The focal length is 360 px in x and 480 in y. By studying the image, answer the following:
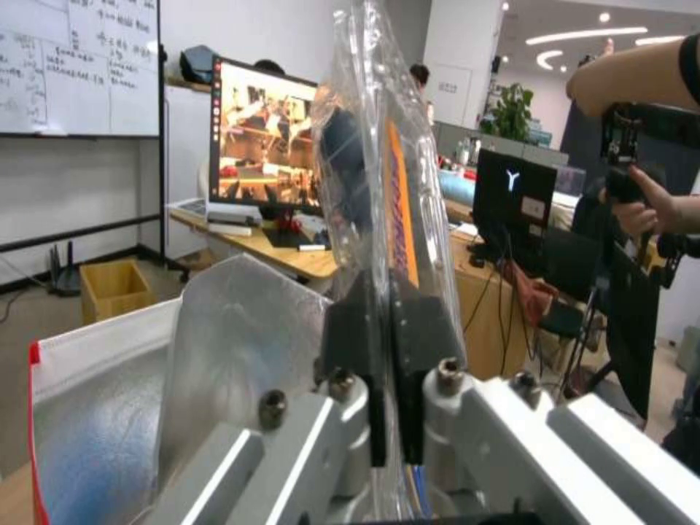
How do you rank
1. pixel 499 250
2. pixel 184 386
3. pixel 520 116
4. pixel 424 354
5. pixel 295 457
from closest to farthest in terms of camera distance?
pixel 295 457 → pixel 424 354 → pixel 184 386 → pixel 499 250 → pixel 520 116

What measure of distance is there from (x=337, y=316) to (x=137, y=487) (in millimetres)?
306

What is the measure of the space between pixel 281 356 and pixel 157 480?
0.145 m

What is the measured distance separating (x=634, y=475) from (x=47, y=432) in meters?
0.314

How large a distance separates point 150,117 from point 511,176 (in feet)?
7.514

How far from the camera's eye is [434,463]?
0.306 ft

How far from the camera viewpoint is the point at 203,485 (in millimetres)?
72

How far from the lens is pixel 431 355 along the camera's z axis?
0.102m

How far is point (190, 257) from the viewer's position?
292.2 centimetres

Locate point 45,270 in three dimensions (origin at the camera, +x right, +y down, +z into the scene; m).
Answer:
(-1.952, 0.010, 2.280)

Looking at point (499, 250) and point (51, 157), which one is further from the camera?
point (51, 157)

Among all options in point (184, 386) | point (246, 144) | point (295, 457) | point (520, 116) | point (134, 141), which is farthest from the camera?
point (520, 116)

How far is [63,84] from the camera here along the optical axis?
6.217 ft

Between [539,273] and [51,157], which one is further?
[51,157]

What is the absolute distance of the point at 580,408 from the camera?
7.9 cm

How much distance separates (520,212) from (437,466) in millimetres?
1477

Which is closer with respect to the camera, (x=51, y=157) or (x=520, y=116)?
(x=51, y=157)

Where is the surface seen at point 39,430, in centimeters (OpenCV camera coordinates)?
(-20.4, 8.0, 23.4)

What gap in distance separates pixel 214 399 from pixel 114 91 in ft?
7.810

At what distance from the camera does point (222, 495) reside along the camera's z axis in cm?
7.2

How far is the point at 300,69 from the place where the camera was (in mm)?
3996

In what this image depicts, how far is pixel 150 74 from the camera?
92.13 inches

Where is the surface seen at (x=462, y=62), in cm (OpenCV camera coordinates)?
(161.2, -216.0, 492.0)
